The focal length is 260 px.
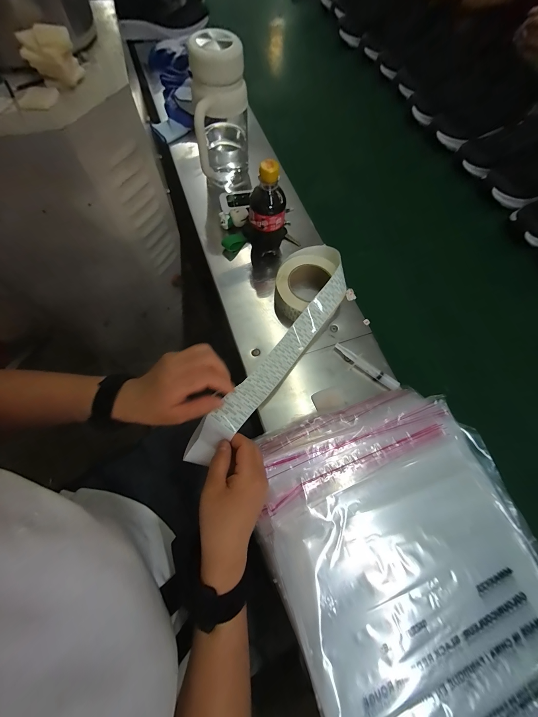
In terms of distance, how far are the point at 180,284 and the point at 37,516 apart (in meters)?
0.685

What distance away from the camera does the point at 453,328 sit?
0.543m

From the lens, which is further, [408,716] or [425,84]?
[425,84]

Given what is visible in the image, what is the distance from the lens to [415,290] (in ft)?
1.856

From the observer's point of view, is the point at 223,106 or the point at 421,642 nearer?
the point at 421,642

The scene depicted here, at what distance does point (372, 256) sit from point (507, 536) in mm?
512

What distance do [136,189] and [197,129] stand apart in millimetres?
159

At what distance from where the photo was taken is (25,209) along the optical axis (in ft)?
1.438

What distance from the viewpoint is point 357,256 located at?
0.571m

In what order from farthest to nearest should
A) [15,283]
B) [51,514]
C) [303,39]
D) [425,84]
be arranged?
[303,39] > [425,84] > [15,283] > [51,514]

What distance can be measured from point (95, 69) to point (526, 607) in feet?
3.097

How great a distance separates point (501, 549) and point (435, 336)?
372 millimetres

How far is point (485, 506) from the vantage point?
0.327 meters

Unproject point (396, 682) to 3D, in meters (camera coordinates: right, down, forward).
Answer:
(0.126, 0.320, 0.256)

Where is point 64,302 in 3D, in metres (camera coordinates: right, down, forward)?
(-0.558, -0.151, 0.708)

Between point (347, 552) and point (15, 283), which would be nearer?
point (347, 552)

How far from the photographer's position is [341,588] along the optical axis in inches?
11.19

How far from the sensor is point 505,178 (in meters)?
0.631

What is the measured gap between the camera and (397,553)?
30.3 cm

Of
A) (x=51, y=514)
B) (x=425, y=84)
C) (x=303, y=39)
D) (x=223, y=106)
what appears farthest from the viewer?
(x=303, y=39)

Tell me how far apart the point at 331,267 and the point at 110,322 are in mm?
687

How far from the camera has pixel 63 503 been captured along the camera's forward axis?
0.732 ft

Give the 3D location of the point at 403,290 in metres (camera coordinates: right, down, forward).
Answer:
(0.296, -0.150, 0.570)
